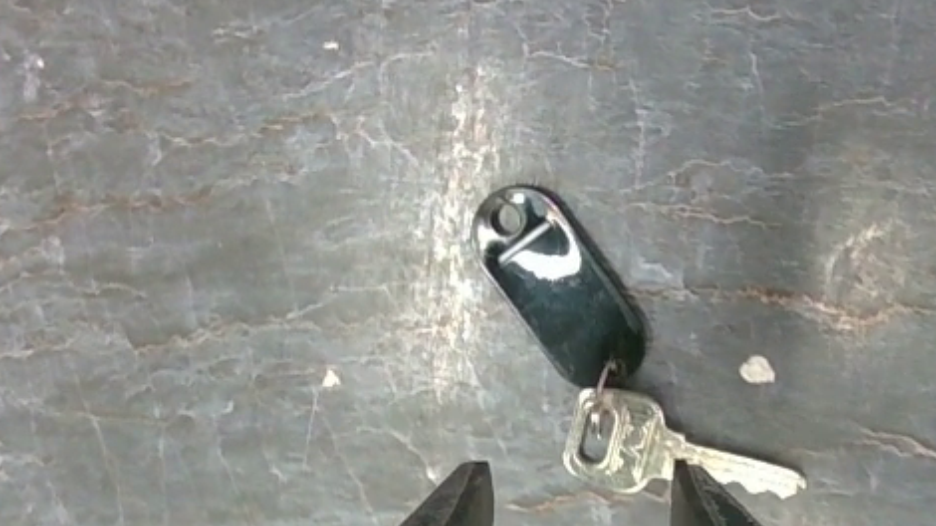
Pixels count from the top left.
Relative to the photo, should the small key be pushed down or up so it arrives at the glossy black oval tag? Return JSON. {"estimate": "up"}
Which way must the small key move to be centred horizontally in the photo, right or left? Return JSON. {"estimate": "left"}
